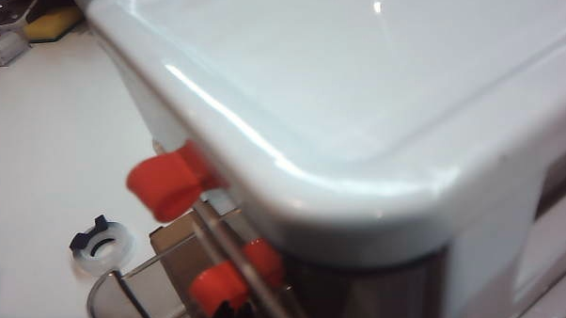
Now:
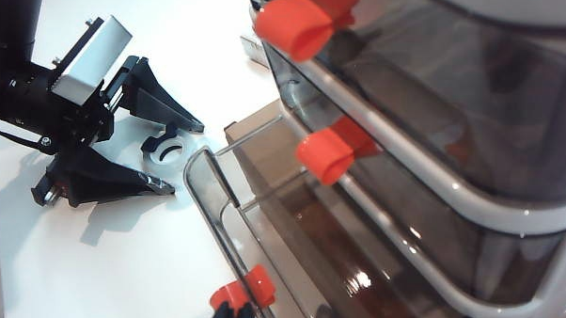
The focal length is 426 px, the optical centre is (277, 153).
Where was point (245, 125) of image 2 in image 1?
[172, 231]
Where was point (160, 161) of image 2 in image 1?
[92, 256]
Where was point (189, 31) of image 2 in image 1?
[135, 120]
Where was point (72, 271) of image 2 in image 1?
out of view
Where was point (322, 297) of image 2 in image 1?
out of view
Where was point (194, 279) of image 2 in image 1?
out of view
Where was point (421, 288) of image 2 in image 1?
out of view
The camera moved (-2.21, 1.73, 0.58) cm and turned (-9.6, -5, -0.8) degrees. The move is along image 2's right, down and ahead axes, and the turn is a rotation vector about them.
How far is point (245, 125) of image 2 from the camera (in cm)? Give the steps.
Same point in image 1: (172, 231)
Lens distortion: small
Corrected for the turn = (172, 231) rotated by (9.6, 5, 0.8) degrees = (212, 157)
Parallax in x = 212 - 245 = -33 px
Pixels from centre = 212 - 277 = -65 px
Depth = (focal length * move right - pixels from centre * move ahead) / parallax = (426 * (-2.21) - (-65) * 0.58) / (-33) = (-941.46 - (-37.7)) / (-33) = -903.76 / (-33) = 27.4 cm
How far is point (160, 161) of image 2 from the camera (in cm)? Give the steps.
Same point in image 1: (92, 256)
Lens distortion: small
Corrected for the turn = (92, 256) rotated by (9.6, 5, 0.8) degrees = (138, 178)
Parallax in x = 138 - 160 = -22 px
Pixels from centre = 138 - 277 = -139 px
Depth = (focal length * move right - pixels from centre * move ahead) / parallax = (426 * (-2.21) - (-139) * 0.58) / (-22) = (-941.46 - (-80.62)) / (-22) = -860.84 / (-22) = 39.1 cm
